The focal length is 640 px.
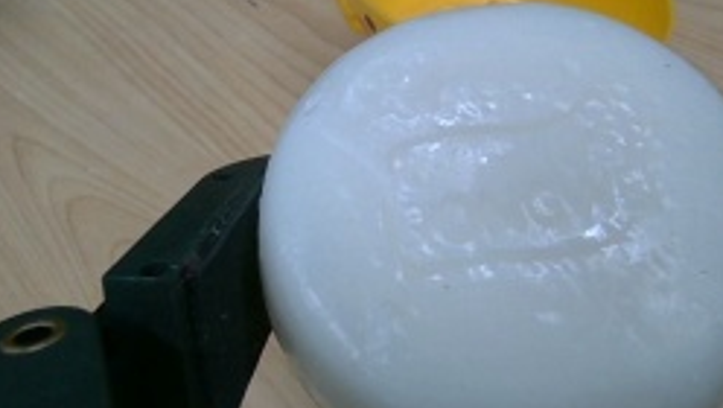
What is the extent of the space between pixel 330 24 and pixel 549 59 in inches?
7.87

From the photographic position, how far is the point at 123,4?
0.304 meters

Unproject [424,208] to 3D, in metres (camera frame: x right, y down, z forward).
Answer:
(0.007, 0.000, 0.074)

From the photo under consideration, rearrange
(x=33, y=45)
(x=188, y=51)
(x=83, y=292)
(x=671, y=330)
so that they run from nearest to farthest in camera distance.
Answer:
(x=671, y=330) → (x=83, y=292) → (x=188, y=51) → (x=33, y=45)

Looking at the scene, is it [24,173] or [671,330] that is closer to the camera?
[671,330]

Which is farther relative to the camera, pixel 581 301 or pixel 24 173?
pixel 24 173

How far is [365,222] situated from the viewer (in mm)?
75

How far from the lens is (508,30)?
0.272ft

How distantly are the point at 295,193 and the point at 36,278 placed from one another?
0.175 m

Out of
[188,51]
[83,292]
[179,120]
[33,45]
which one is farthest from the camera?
[33,45]

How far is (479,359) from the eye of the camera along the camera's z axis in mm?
67

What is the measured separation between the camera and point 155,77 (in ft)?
0.883

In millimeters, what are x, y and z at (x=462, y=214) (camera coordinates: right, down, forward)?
(12, 1, 73)

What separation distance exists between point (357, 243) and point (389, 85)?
0.022 metres

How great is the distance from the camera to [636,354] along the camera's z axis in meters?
0.065

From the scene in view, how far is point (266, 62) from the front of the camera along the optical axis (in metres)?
0.262

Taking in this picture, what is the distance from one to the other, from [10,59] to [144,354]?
0.270 metres

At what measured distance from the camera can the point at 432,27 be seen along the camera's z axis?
0.087 meters

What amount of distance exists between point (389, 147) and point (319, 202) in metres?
0.011

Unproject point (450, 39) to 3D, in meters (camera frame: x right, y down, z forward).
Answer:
(0.012, -0.022, 0.084)

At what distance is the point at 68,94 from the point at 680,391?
0.267 meters

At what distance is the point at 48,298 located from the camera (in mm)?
218
